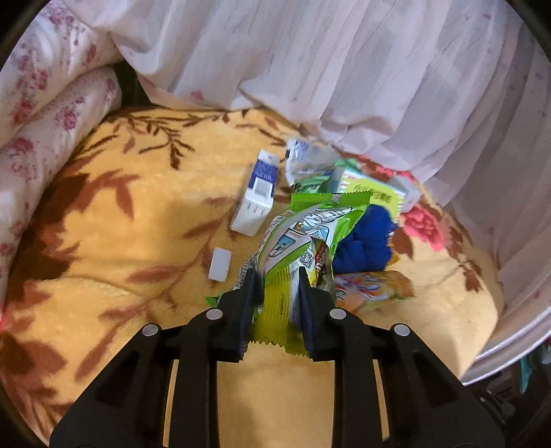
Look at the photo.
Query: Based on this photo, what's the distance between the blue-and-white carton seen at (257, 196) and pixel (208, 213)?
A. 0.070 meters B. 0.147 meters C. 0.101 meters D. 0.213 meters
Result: A.
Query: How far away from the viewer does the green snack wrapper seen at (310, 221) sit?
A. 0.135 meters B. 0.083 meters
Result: A.
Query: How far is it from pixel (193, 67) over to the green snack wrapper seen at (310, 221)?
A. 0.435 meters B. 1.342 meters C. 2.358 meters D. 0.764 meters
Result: A.
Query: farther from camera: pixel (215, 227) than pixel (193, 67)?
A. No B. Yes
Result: A.
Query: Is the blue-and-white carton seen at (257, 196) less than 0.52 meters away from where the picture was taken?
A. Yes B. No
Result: A.
